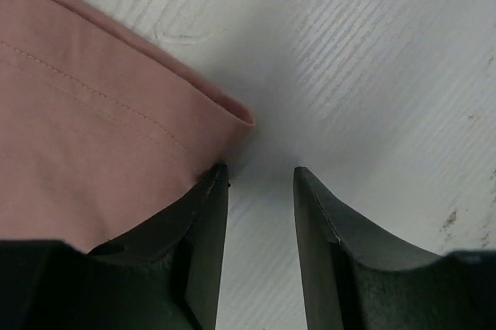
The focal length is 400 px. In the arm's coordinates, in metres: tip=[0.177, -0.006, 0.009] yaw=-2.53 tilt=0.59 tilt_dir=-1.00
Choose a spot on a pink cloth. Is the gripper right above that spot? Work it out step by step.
Pink cloth: pixel (74, 129)
Spot straight below the gripper: (260, 176)
Error right in the image ≈ -0.066 m
Error up in the image ≈ 0.021 m
Image right, in the arm's axes = (cos(yaw), sin(yaw)) = (cos(-2.53), sin(-2.53)) = (-0.819, -0.574)
Image up, in the arm's axes = (-sin(yaw), cos(yaw)) = (0.574, -0.819)
Move = error right · image right + error up · image up = -0.066 · (-0.819, -0.574) + 0.021 · (0.574, -0.819) = (0.066, 0.021) m
Target = tip + move = (0.177, -0.006) + (0.066, 0.021) = (0.243, 0.015) m
Length of the move = √(0.066² + 0.021²) = 0.069 m
Lined up (within 0.02 m)? 0.069 ≥ 0.02, so no
